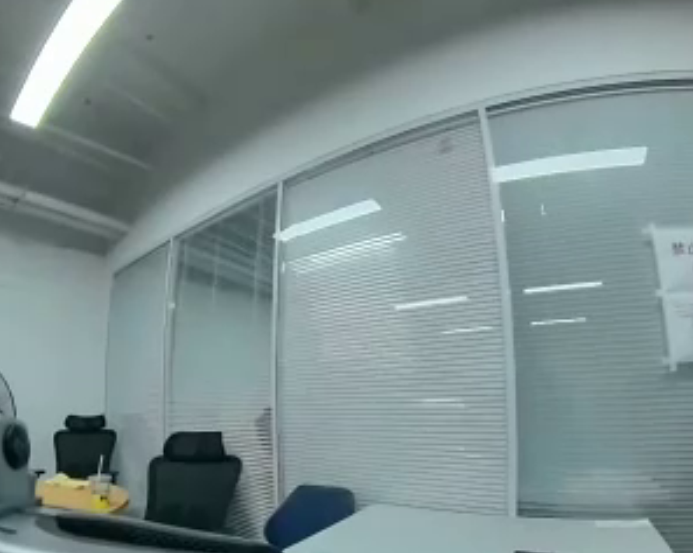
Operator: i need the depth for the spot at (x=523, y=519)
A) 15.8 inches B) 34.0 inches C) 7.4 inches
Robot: B) 34.0 inches
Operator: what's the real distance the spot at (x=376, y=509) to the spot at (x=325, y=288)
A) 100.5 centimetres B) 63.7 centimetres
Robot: A) 100.5 centimetres
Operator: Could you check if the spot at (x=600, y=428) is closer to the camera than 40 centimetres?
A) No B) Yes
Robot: A) No
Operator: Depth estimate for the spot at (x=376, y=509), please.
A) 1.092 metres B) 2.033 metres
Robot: A) 1.092 metres
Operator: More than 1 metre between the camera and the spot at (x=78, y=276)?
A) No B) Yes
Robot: B) Yes
